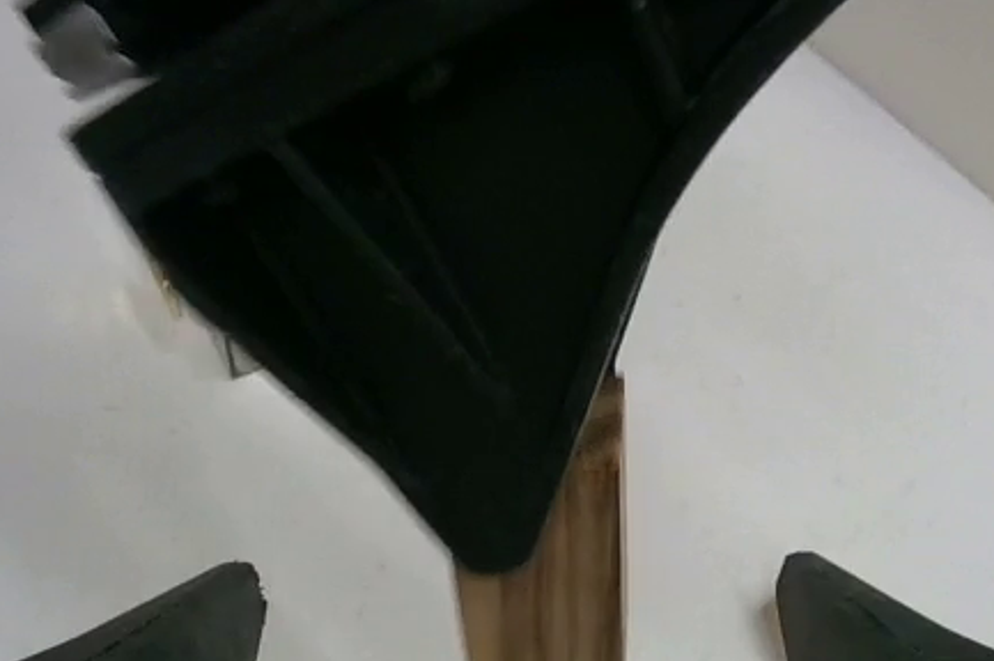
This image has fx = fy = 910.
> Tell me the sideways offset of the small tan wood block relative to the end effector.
Right by 0.4 centimeters
